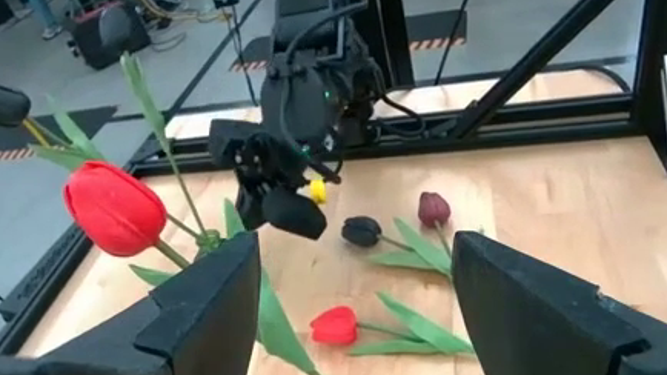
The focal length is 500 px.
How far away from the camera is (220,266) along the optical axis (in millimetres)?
87

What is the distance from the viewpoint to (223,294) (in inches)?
3.05

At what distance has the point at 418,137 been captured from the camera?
692 mm

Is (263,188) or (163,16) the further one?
(163,16)

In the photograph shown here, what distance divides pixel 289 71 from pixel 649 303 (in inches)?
14.85

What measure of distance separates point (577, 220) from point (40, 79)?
15.128 ft

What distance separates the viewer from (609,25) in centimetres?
262.0

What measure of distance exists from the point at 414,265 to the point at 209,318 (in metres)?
0.470

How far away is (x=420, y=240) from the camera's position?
0.539m

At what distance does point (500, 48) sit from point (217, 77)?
1.757m

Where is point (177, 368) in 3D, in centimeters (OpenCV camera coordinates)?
(-1.9, 2.2, 6.1)

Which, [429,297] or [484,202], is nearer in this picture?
[429,297]

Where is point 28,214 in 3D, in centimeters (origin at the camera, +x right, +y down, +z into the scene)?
(-156.1, 13.8, 246.7)

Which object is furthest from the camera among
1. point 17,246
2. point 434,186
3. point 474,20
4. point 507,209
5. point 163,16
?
point 163,16

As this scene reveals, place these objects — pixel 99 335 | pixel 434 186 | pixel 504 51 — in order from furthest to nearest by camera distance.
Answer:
pixel 504 51 > pixel 434 186 > pixel 99 335

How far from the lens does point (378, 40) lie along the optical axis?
1.255 meters

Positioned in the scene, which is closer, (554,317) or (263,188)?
(554,317)

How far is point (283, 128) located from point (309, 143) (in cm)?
2.7

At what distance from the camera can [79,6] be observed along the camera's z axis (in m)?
4.151

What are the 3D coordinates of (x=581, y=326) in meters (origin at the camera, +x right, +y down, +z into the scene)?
(0.032, 0.018, 0.066)

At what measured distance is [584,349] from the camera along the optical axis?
65 mm

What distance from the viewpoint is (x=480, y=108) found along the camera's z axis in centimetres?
64.4

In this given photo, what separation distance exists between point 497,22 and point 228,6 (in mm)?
2121
